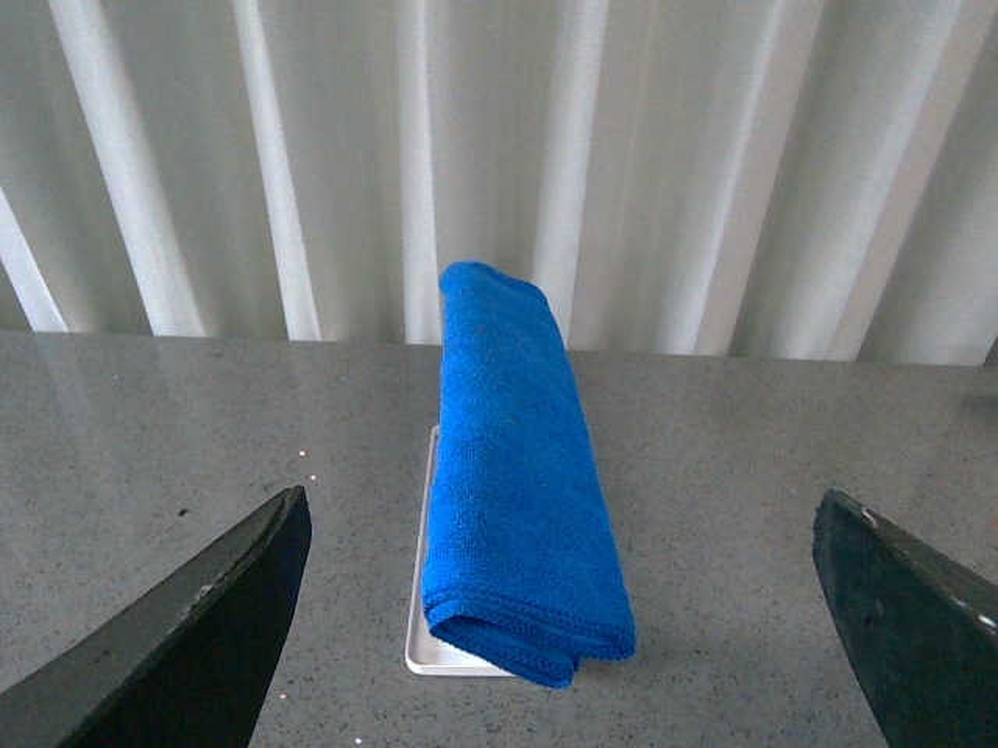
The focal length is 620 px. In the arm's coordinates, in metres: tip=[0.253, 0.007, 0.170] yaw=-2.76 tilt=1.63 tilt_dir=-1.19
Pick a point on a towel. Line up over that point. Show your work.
Towel: pixel (513, 483)
Going straight down, the gripper lands: below the image
Error right in the image ≈ 0.005 m
Error up in the image ≈ 0.196 m
Image right, in the arm's axes = (cos(yaw), sin(yaw)) = (cos(-2.76), sin(-2.76)) = (-0.928, -0.372)
Image up, in the arm's axes = (-sin(yaw), cos(yaw)) = (0.372, -0.928)
Move = error right × image right + error up × image up = 0.005 × (-0.928, -0.372) + 0.196 × (0.372, -0.928) = (0.068, -0.184) m
Goal = tip + move = (0.253, 0.007) + (0.068, -0.184) = (0.321, -0.177) m
Length of the move = √(0.068² + (-0.184)²) = 0.196 m
Lined up before moving (within 0.02 m)? 0.196 ≥ 0.02, so no
